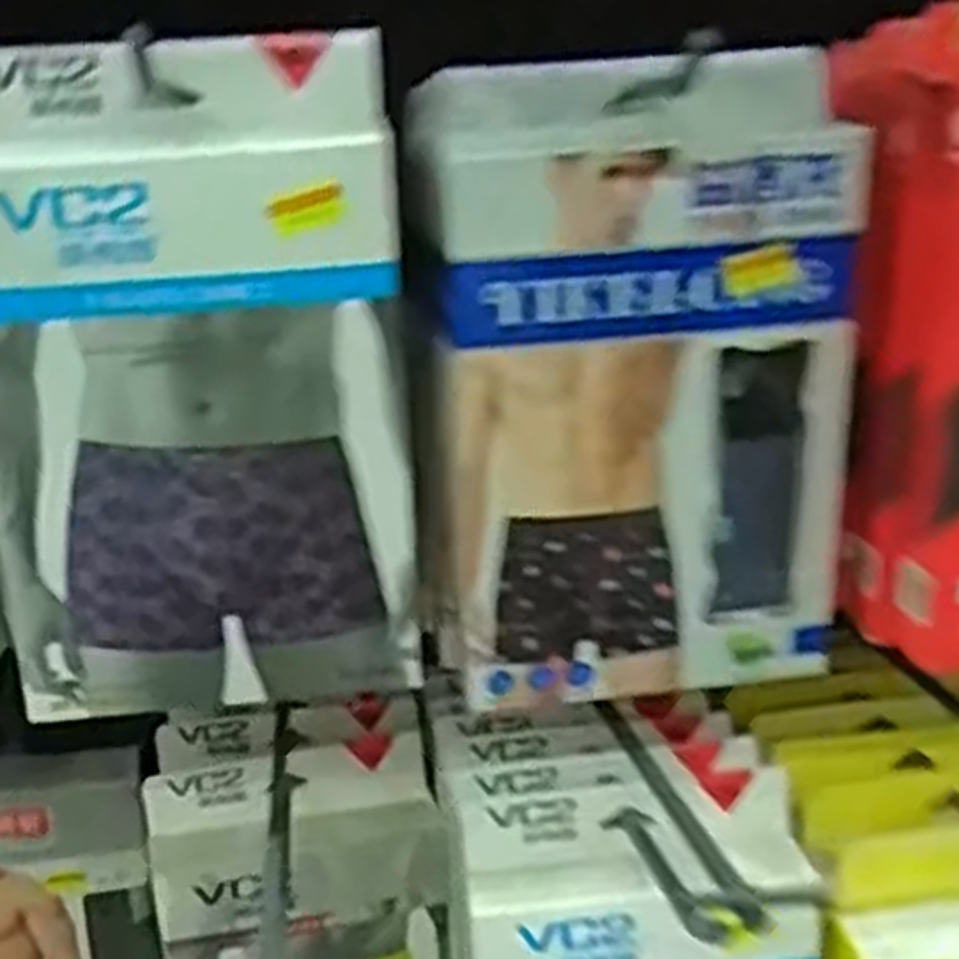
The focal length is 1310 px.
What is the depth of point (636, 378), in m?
0.418
